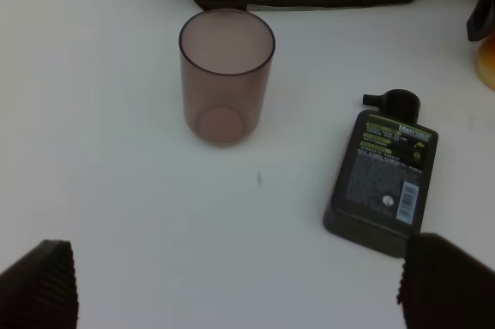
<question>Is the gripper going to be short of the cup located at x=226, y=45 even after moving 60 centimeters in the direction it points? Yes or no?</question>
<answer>No</answer>
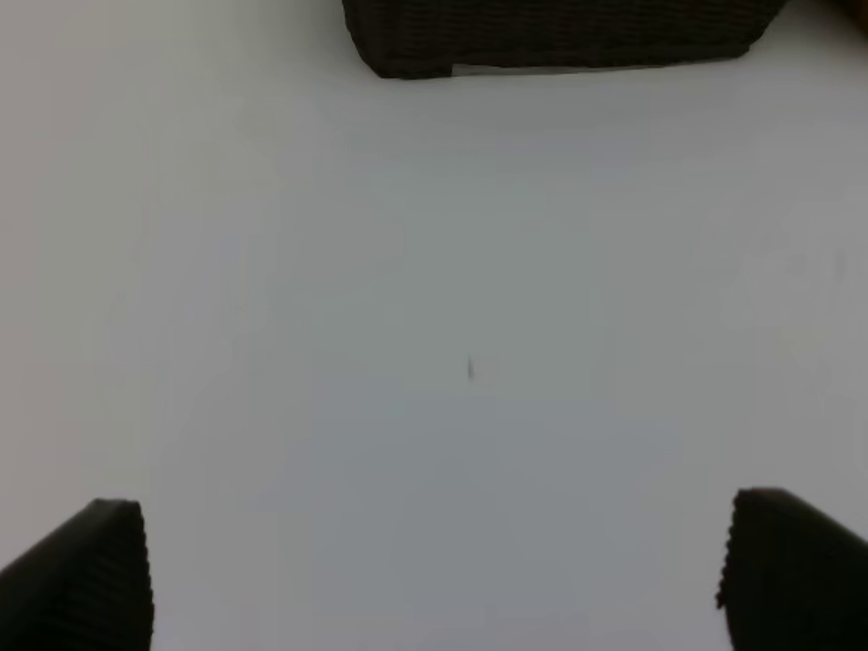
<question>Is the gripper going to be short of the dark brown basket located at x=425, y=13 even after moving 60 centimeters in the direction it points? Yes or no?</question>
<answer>No</answer>
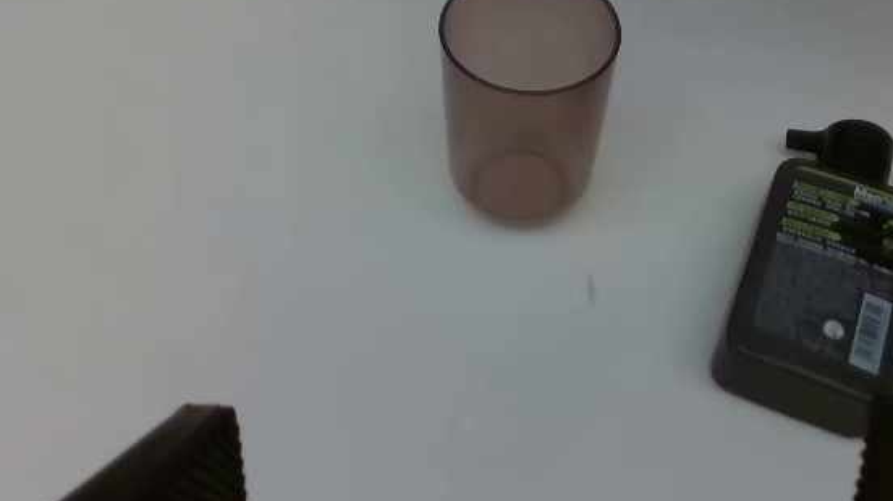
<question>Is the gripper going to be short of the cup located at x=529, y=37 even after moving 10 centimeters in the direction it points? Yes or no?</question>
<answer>Yes</answer>
